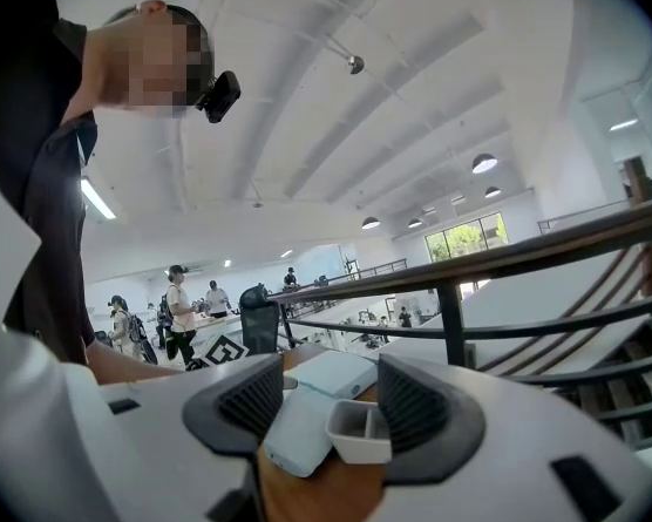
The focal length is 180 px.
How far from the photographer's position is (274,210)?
4.855 metres

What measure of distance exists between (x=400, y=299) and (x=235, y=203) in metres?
7.709

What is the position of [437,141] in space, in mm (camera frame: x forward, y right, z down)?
(3407, 2719, -2955)

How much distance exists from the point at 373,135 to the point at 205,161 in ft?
11.092

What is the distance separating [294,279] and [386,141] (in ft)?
15.088

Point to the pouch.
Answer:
(300, 432)

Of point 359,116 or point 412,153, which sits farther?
point 412,153

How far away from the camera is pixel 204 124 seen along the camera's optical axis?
193.3 cm

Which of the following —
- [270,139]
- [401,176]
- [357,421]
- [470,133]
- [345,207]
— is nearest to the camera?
[357,421]

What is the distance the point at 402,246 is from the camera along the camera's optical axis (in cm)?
636.5

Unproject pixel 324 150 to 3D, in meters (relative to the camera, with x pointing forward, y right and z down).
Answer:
(3.520, -0.046, -2.419)

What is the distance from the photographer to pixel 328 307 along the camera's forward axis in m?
5.555

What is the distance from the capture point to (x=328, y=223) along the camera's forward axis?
18.993ft

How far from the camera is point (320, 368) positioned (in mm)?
513

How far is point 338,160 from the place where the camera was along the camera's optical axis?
3.960 metres

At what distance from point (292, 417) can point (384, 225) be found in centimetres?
738.6

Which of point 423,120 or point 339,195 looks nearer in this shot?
point 423,120

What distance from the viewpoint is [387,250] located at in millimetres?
6824
